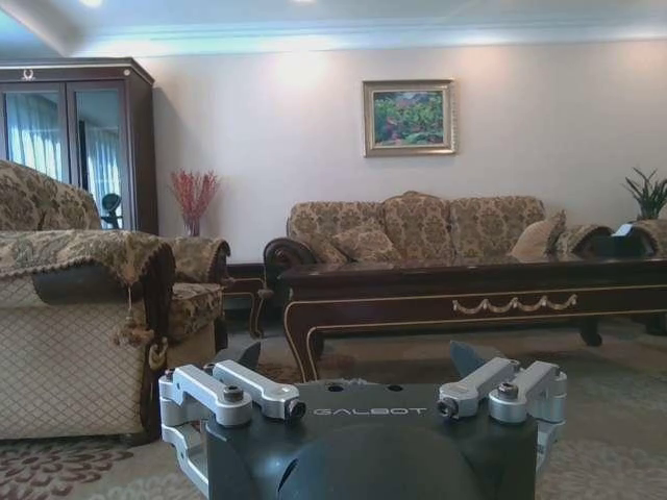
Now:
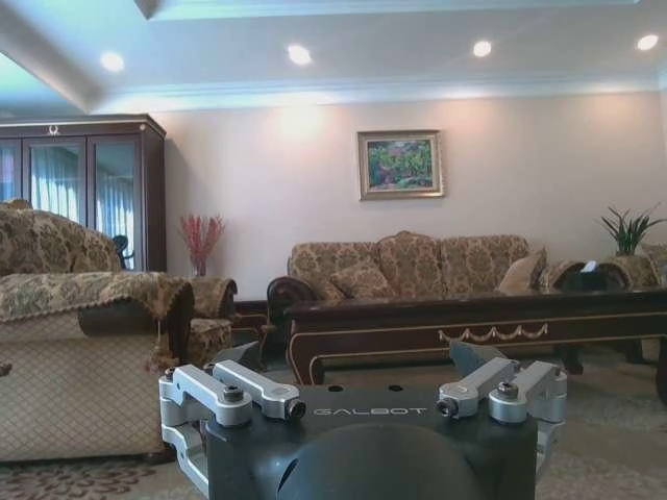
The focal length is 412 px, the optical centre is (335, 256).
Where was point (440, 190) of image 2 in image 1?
[451, 146]
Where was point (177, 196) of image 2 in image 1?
[168, 150]
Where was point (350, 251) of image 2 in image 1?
[353, 211]
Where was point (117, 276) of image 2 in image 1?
[79, 235]
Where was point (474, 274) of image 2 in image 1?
[485, 238]
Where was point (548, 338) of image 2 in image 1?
[577, 309]
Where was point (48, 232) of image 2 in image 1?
[8, 185]
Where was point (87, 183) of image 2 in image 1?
[68, 135]
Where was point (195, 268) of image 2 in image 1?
[188, 228]
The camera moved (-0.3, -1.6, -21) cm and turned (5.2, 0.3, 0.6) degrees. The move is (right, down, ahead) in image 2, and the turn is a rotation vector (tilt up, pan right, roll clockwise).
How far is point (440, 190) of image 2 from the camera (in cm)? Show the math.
Same point in image 1: (451, 146)
Lens distortion: small
Corrected for the turn = (451, 146) rotated by (-5.2, -0.3, -0.6) degrees = (445, 184)
Shift in y = 184 - 190 = -6 px, too small to triangulate
Depth ~ 381.5 cm
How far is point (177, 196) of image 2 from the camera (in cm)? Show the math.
Same point in image 1: (168, 150)
Lens distortion: small
Corrected for the turn = (168, 150) rotated by (-5.2, -0.3, -0.6) degrees = (168, 191)
Shift in x = 168 - 177 = -9 px, too small to triangulate
Depth ~ 375.1 cm
